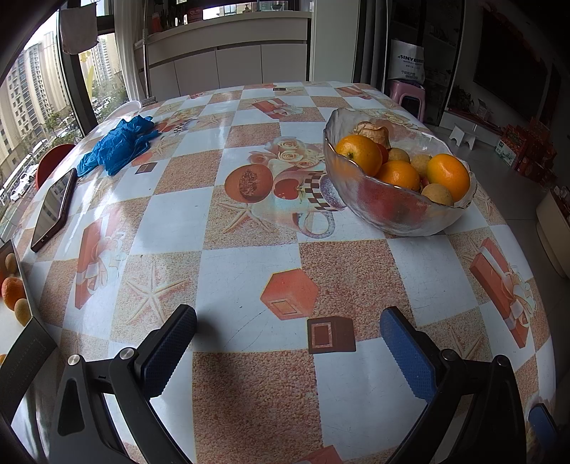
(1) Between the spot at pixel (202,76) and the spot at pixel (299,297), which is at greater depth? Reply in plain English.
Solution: The spot at pixel (202,76) is further.
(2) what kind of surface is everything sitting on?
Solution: a table with a checkered, patterned cover
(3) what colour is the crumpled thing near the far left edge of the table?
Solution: it's bright blue.
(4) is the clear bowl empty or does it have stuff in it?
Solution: it has fruit in it
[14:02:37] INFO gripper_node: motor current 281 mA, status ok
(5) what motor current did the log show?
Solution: the log showed a motor current of 281 mA.
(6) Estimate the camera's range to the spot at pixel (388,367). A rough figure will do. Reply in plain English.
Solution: The spot at pixel (388,367) sits about 10 centimeters away.
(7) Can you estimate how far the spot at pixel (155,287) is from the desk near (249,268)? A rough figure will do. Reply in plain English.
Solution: Estimated: 6 centimeters.
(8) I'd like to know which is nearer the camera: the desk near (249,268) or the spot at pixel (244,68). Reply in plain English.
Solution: Looks like the desk near (249,268).
